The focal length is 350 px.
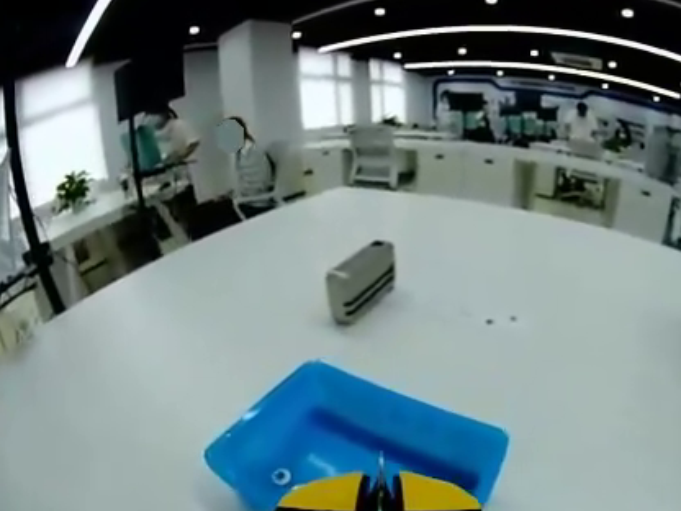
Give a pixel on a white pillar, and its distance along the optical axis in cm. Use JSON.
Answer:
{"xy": [256, 74], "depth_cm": 368.1}

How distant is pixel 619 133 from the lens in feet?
13.067

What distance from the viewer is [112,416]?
28.3 cm

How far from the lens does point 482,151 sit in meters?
2.330

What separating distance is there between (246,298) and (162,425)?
24.3 centimetres

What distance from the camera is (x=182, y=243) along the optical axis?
2229mm

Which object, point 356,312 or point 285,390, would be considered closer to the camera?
point 285,390

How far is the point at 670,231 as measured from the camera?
1.529 meters

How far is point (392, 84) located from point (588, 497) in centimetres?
686.4

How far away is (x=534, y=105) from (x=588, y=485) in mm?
5908

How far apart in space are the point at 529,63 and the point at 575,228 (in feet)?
18.541

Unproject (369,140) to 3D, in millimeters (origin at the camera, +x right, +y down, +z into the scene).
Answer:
(231, -1023, 2931)

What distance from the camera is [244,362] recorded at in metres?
0.357

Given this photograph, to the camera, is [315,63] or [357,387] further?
[315,63]

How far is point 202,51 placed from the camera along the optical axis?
4089mm

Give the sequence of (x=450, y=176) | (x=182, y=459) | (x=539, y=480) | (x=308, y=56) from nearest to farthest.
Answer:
(x=539, y=480) < (x=182, y=459) < (x=450, y=176) < (x=308, y=56)

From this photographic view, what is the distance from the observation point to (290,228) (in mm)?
789

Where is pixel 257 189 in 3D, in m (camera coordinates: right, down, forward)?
(-0.556, -0.452, 2.258)
